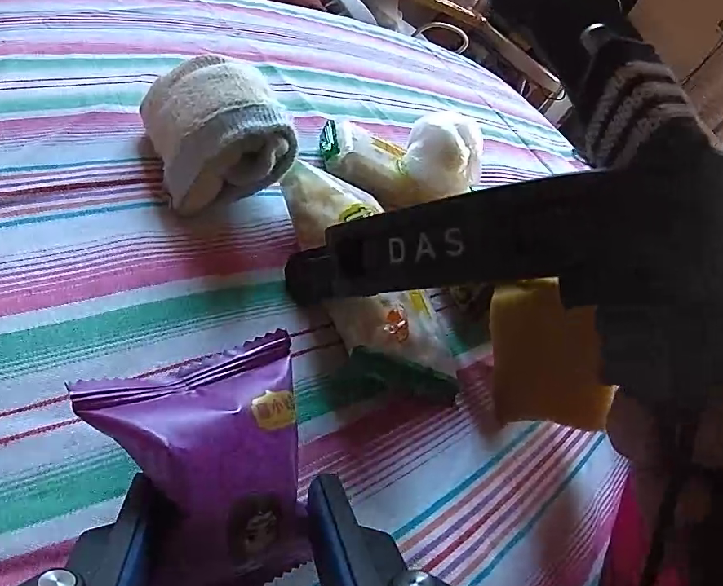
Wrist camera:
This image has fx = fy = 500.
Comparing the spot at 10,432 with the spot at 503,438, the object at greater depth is the spot at 503,438.
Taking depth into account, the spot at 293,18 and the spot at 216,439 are 45 centimetres apart.
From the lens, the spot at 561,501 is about 20 centimetres away.
